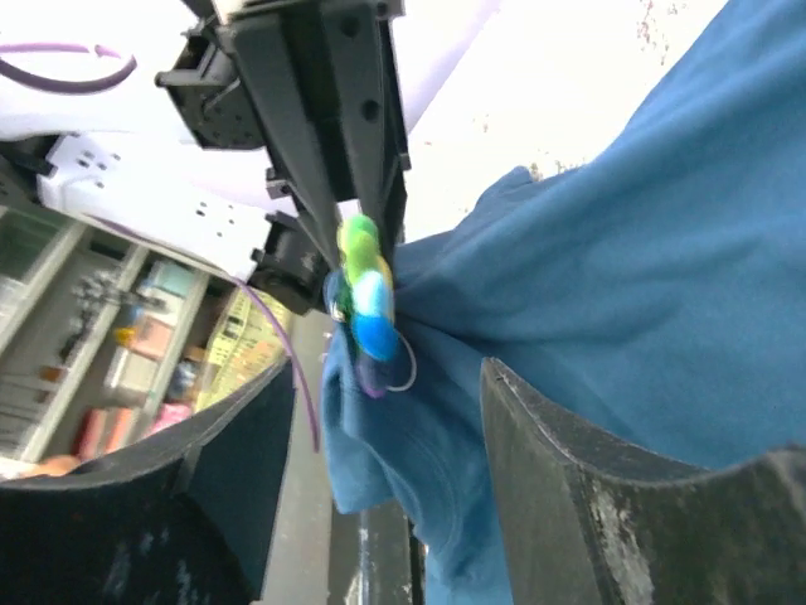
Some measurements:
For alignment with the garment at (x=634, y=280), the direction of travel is right.
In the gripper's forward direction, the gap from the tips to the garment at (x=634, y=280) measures 62 millimeters.
